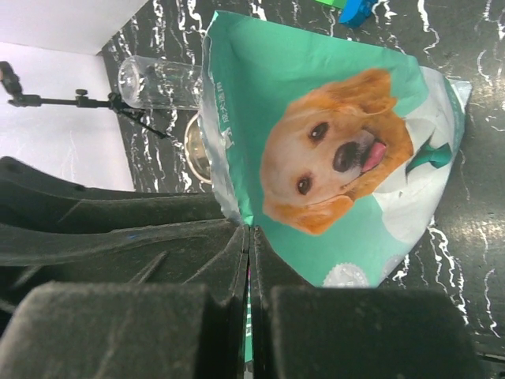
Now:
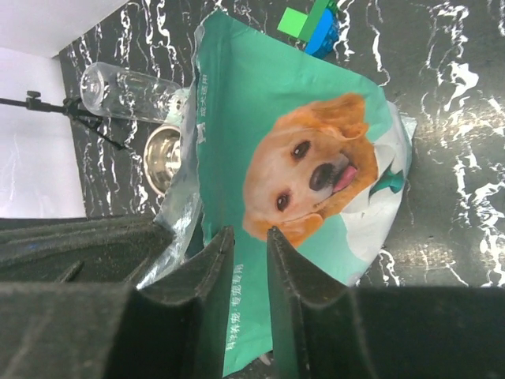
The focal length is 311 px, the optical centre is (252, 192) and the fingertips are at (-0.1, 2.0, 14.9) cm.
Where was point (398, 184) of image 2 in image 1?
[442, 158]
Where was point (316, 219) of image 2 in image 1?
[344, 201]
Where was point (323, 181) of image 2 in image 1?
[348, 161]
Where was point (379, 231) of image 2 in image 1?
[422, 211]
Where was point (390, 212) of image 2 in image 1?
[434, 189]
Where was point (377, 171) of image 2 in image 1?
[412, 147]
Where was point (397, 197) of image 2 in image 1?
[443, 172]
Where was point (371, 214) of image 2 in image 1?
[410, 193]
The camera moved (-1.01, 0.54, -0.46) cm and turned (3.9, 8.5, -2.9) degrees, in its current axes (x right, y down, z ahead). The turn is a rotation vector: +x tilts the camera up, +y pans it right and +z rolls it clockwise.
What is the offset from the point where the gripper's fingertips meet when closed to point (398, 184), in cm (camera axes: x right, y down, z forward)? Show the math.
In image 1: (442, 158)
Lens distortion: too large to triangulate
Depth: about 27.8 cm
Right of the camera = (x - centre x) * depth / focal length = (398 - 252) * 27.8 / 311 = 13.1 cm
Down from the camera = (y - centre y) * depth / focal length = (184 - 192) * 27.8 / 311 = -0.7 cm
From the fingertips = (right, down, depth) - fingertips = (13.1, -0.7, 27.8) - (-0.1, 2.0, 14.9) = (13.2, -2.7, 12.9) cm
Between the fingers? no
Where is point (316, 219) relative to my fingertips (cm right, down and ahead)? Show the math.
In image 1: (344, 201)
Lens distortion: too large to triangulate
Depth: about 23.0 cm
Right of the camera = (x - centre x) * depth / focal length = (316 - 252) * 23.0 / 311 = 4.7 cm
Down from the camera = (y - centre y) * depth / focal length = (219 - 192) * 23.0 / 311 = 2.0 cm
From the fingertips = (right, down, depth) - fingertips = (4.7, 2.0, 23.0) - (-0.1, 2.0, 14.9) = (4.8, 0.0, 8.1) cm
Between the fingers? no
